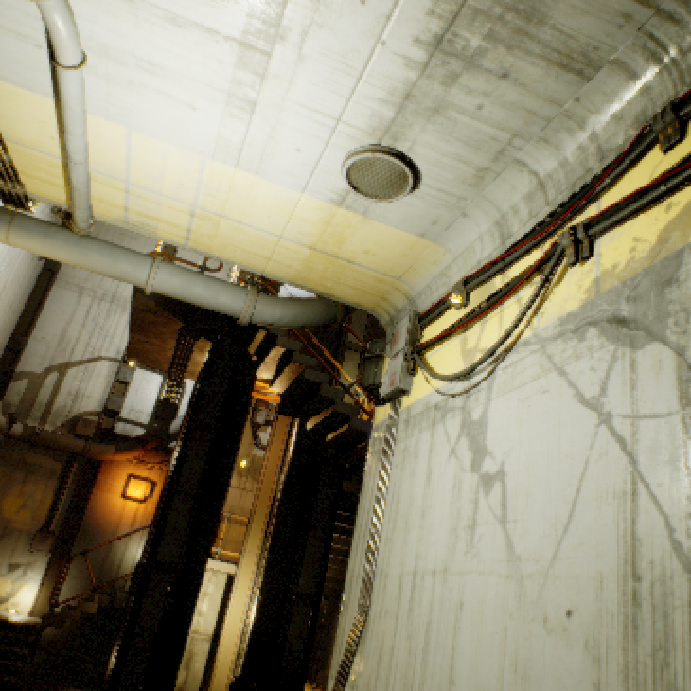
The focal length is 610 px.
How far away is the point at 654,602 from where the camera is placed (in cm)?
348

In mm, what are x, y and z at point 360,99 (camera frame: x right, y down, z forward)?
(135, -2342, 5747)

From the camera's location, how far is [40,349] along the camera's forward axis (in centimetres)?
1907

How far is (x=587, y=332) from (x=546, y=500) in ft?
4.41

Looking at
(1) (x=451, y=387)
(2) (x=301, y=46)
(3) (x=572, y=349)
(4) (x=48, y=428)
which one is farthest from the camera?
(4) (x=48, y=428)

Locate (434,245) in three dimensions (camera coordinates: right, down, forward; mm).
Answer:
(1102, -1267, 7625)

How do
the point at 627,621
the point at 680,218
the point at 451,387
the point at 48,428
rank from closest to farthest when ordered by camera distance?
1. the point at 627,621
2. the point at 680,218
3. the point at 451,387
4. the point at 48,428

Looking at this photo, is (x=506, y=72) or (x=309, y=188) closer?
(x=506, y=72)

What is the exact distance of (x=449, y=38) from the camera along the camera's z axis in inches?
198

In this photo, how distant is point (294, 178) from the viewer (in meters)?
6.96

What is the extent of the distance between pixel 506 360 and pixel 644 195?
6.31ft

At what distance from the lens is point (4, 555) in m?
16.9

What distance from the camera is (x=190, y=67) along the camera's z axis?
226 inches

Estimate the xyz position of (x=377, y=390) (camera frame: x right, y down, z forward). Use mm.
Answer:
(471, 673, 9156)

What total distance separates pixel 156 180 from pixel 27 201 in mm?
2142

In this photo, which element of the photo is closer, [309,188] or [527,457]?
[527,457]

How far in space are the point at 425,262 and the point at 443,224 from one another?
84 centimetres

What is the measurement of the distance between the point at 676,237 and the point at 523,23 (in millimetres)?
2068

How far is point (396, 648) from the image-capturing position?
6155mm

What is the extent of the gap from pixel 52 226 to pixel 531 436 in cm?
712

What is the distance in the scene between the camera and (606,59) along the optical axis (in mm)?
4951

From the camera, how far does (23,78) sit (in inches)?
247

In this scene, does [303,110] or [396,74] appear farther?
[303,110]
